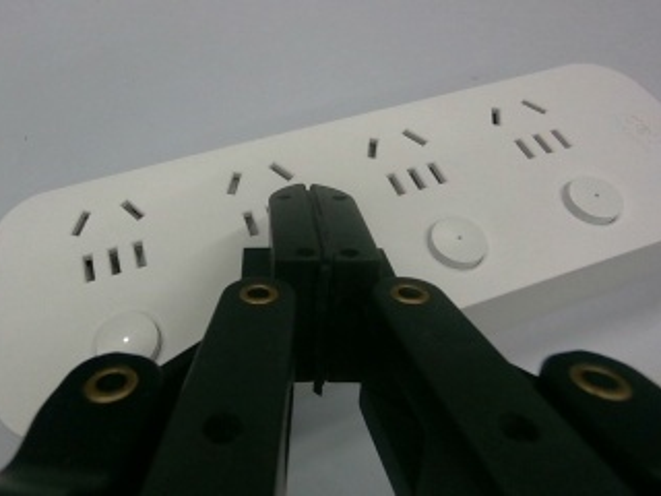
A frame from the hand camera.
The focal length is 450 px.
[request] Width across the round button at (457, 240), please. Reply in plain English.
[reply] That'd be about 0.5 in.
